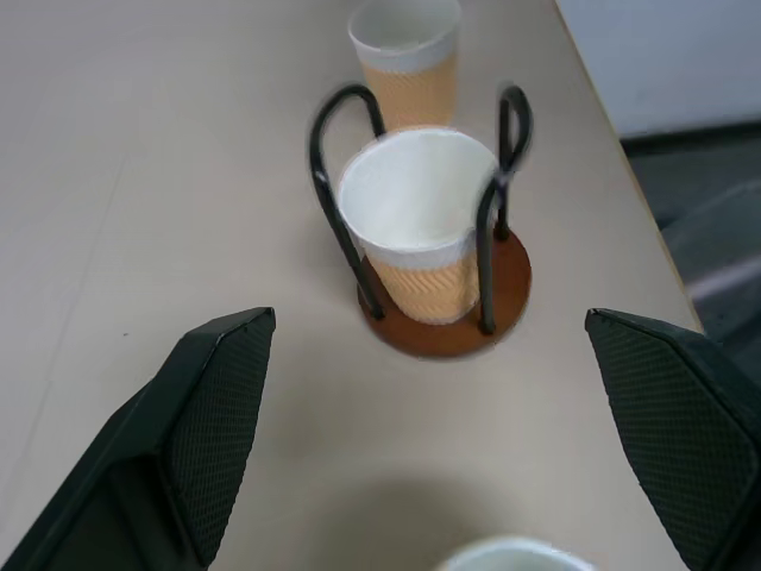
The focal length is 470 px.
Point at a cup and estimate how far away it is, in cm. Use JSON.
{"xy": [423, 70], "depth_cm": 29.8}
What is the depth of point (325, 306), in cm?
30.0
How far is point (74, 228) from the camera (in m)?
0.380
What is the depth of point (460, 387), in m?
0.261
